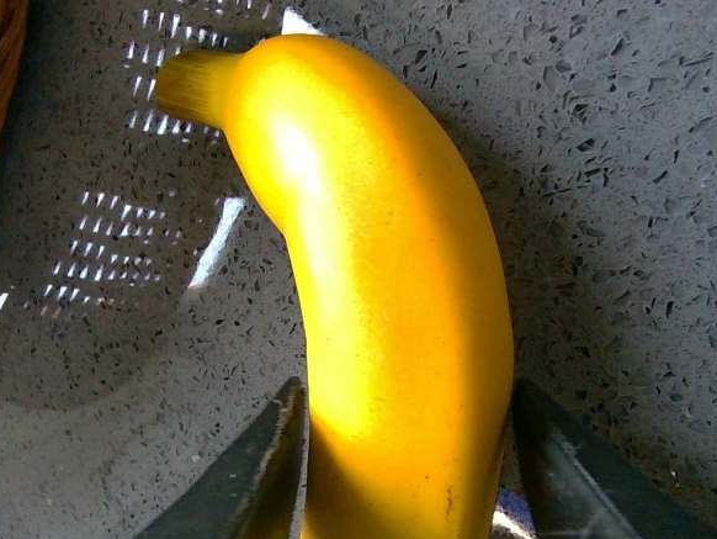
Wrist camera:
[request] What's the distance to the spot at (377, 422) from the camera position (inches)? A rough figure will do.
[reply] Along the camera's viewing axis, the spot at (377, 422) is 3 in out.
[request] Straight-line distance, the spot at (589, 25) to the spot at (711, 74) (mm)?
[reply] The distance from the spot at (589, 25) to the spot at (711, 74) is 24 mm.
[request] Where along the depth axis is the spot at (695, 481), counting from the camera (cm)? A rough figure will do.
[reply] From the viewpoint of this photo, the spot at (695, 481) is 9 cm away.
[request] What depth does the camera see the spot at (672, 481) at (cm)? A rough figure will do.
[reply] From the viewpoint of this photo, the spot at (672, 481) is 9 cm away.
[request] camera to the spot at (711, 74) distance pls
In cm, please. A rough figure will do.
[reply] The camera sees the spot at (711, 74) at a depth of 9 cm.
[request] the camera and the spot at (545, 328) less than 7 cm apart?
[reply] no
